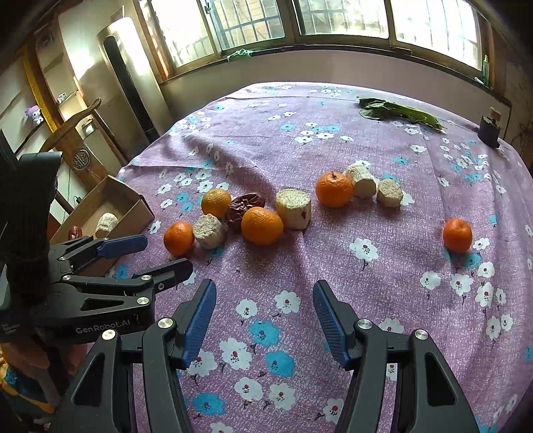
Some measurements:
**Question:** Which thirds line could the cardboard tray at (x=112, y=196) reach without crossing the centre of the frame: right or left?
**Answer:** left

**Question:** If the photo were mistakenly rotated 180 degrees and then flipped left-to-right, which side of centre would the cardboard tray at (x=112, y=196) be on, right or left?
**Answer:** left

